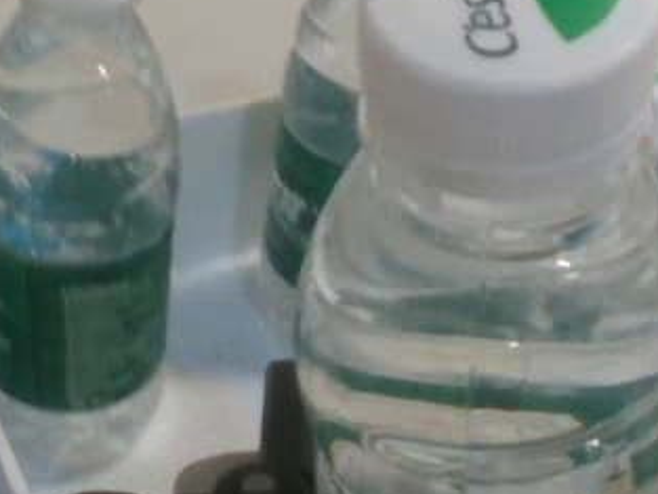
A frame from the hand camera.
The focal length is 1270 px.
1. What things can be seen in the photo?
There are three clear plastic bottles with green on them, a pale surface, and a dark object at the bottom edge.
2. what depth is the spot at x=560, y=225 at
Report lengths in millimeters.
About 141 mm
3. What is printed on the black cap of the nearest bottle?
The nearest bottle's cap is white, not black, and it has dark lettering and a green shape on it.
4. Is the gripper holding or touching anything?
A dark part that may be the gripper is right beside the nearest bottle, but it isn't clear whether it is touching or holding it.
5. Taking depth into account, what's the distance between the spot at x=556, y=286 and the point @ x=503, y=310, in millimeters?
About 6 mm
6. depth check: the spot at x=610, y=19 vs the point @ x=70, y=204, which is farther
The point @ x=70, y=204
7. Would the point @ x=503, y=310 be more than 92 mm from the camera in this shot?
Yes
